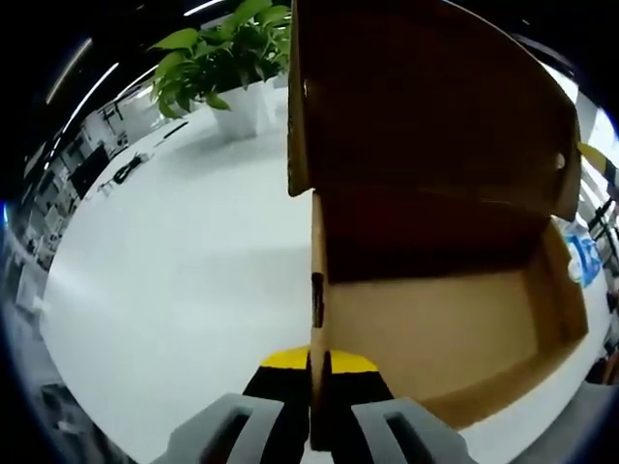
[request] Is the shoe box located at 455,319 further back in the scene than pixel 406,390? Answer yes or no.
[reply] yes
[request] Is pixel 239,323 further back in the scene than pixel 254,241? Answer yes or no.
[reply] no
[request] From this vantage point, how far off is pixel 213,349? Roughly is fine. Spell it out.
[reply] seventeen centimetres
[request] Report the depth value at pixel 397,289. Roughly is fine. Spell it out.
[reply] seventeen centimetres
